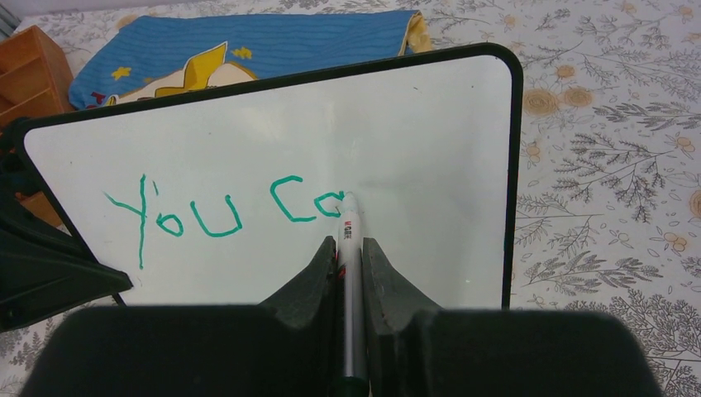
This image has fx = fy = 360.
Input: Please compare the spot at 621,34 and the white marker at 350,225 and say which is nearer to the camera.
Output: the white marker at 350,225
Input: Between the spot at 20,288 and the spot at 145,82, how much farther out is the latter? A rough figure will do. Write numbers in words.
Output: two hundred forty-one millimetres
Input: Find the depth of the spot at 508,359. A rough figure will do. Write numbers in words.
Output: thirty millimetres
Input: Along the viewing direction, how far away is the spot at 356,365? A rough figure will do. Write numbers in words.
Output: eighty-two millimetres
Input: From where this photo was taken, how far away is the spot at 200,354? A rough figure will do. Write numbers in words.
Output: thirty millimetres
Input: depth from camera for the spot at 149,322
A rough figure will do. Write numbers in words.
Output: thirty-two millimetres
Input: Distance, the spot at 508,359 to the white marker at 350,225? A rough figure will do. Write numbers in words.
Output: one hundred thirty-two millimetres
